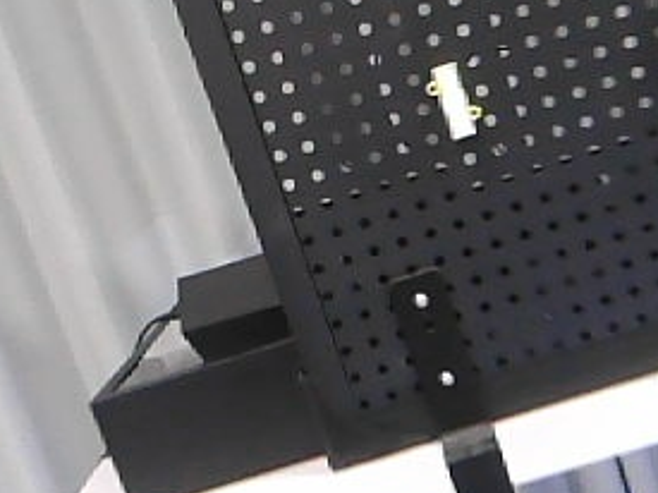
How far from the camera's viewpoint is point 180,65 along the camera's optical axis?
1332 millimetres

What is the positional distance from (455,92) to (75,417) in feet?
3.112

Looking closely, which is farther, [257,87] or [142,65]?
[142,65]

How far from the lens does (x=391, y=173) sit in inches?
24.50

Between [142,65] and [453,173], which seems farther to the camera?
[142,65]

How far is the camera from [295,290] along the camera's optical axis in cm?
63.4

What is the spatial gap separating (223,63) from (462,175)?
0.136m

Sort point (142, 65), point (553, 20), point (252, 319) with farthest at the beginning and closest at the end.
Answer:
point (142, 65), point (252, 319), point (553, 20)

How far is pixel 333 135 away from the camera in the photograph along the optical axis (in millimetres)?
621

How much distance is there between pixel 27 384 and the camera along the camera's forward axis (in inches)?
55.07

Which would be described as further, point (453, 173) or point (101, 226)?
point (101, 226)

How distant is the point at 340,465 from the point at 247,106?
0.200m

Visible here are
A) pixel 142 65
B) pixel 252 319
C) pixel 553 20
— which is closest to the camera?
pixel 553 20

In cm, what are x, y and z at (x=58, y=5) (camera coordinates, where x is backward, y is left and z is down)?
(-137.7, 30.1, -26.9)

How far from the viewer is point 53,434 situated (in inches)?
55.63

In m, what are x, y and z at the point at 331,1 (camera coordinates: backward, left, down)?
(-0.610, -0.002, -0.124)

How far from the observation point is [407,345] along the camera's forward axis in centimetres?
63.4

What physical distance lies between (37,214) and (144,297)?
0.153 metres

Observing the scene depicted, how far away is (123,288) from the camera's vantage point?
1.394 meters

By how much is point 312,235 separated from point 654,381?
201 mm

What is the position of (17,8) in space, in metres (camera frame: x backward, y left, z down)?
(-1.347, 0.338, -0.259)

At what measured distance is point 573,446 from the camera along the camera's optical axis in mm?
612

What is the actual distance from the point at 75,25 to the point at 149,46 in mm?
106
